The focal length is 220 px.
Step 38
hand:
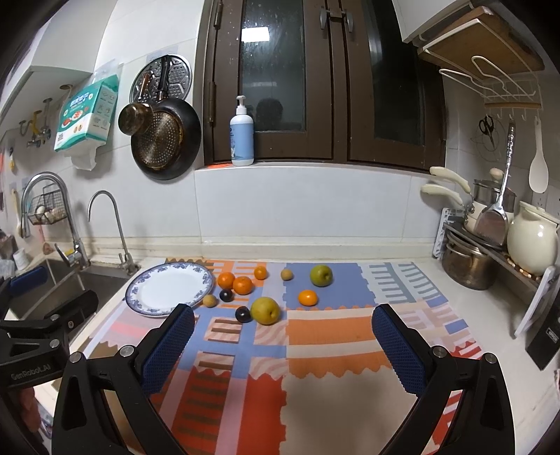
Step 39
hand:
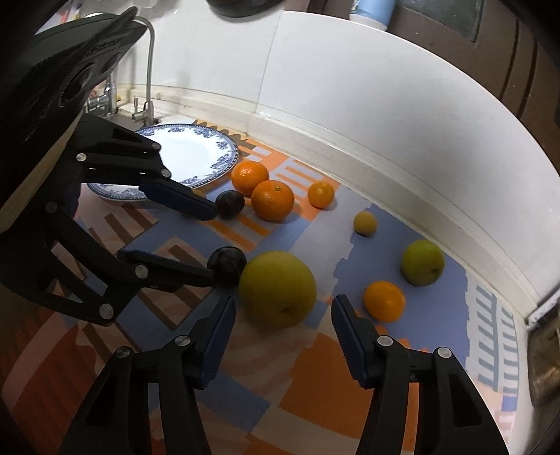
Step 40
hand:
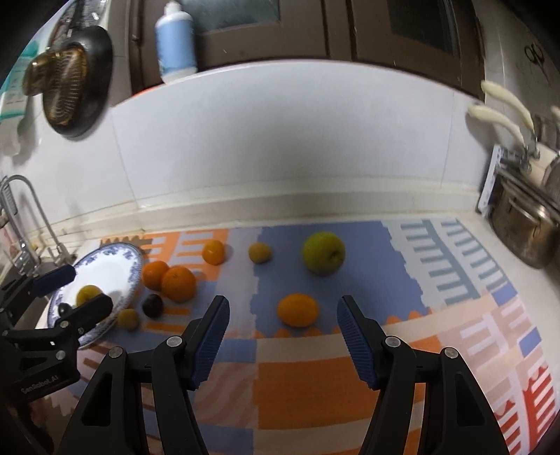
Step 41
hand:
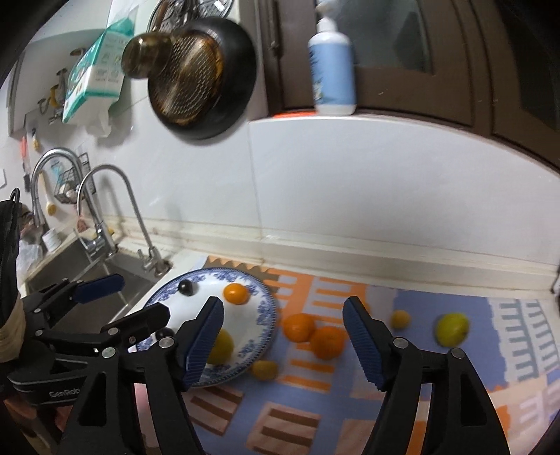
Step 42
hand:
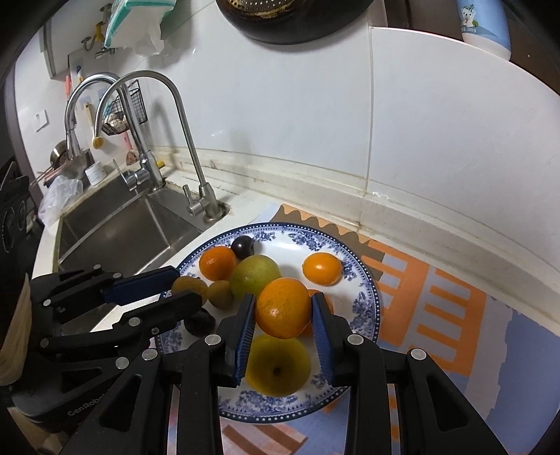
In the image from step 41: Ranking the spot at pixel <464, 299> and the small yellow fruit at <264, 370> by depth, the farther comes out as the spot at pixel <464, 299>.
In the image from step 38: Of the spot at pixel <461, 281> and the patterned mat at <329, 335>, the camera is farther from the spot at pixel <461, 281>.
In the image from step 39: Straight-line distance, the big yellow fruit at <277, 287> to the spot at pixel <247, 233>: 9 centimeters.
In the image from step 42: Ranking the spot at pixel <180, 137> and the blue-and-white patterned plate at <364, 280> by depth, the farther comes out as the spot at pixel <180, 137>.
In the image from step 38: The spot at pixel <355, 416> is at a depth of 19 centimeters.
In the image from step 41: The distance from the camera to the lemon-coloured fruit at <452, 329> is 18 centimeters.
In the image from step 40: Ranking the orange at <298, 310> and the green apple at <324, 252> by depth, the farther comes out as the green apple.
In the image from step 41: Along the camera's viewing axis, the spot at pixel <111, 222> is 57 centimeters out.
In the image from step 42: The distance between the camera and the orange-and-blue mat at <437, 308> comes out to 17 centimeters.
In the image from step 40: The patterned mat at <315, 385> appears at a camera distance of 15 centimeters.
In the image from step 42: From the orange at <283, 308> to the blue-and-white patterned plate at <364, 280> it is 12 centimeters.
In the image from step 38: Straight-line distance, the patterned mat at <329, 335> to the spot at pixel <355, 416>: 15 centimeters.
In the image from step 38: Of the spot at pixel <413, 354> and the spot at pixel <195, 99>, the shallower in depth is the spot at pixel <413, 354>.
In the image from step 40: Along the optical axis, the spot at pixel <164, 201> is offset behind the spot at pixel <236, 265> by 7 centimeters.
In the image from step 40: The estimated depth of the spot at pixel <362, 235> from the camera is 30 centimeters.
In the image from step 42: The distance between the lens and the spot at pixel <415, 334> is 16 centimeters.
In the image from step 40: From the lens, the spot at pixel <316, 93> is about 24 centimeters away.
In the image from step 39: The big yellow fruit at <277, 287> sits 11 centimeters from the camera.
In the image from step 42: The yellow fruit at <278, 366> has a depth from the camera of 12 centimeters.
